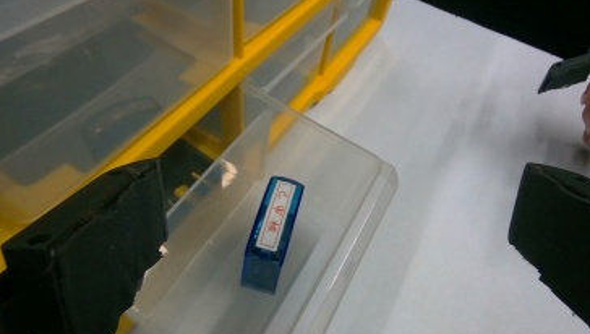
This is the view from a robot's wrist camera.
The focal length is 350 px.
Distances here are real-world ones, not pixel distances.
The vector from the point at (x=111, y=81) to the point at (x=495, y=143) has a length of 33 cm.
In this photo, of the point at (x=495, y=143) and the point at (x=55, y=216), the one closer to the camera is the point at (x=55, y=216).
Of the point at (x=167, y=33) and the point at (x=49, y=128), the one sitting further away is the point at (x=167, y=33).
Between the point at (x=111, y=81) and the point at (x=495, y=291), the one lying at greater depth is the point at (x=495, y=291).
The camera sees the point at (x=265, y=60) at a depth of 20 cm.
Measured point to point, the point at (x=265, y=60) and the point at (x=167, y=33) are 8 cm apart.
